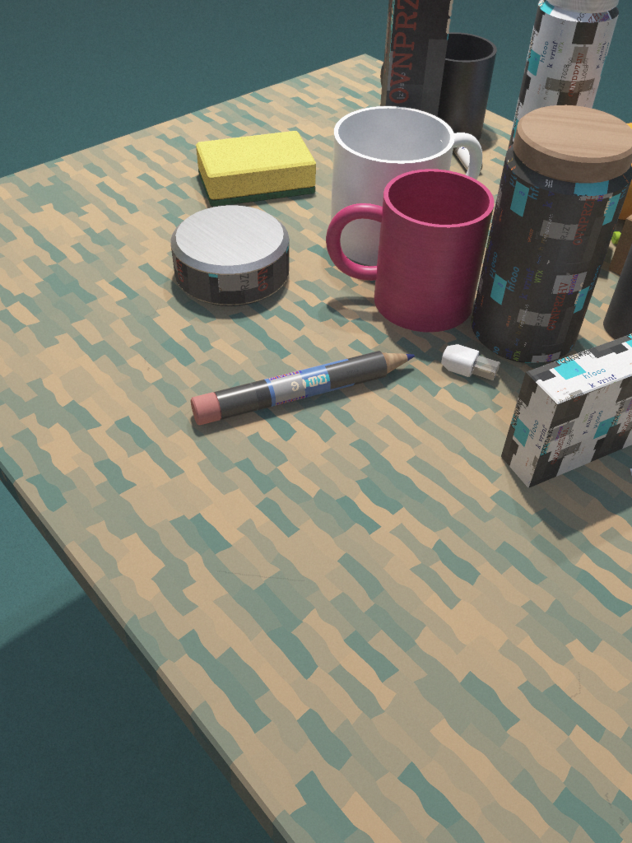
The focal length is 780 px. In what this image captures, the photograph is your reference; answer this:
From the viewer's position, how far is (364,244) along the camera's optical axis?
588 millimetres

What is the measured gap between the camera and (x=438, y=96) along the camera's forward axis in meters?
0.604

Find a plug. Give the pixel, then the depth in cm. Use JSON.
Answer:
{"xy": [468, 362], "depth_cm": 50.5}

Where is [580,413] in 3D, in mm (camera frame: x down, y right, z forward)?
(-4, 141, 419)

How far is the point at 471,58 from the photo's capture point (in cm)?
72.8

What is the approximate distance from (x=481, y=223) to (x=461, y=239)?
17mm

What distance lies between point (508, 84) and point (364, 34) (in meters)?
0.545

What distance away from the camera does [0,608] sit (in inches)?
42.84

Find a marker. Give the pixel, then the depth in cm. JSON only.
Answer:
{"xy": [294, 386], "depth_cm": 48.4}

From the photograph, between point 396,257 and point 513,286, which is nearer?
point 513,286

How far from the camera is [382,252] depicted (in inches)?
20.83

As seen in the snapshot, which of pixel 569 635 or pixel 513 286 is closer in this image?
pixel 569 635

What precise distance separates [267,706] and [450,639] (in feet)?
0.312

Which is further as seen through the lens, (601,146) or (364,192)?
(364,192)

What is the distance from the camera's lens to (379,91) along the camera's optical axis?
81.0 centimetres

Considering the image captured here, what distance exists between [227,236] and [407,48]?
0.195 m

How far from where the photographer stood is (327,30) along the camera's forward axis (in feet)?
8.402

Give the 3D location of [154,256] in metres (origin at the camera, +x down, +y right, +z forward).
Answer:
(-0.127, -0.124, 0.602)

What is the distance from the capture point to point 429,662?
377 millimetres
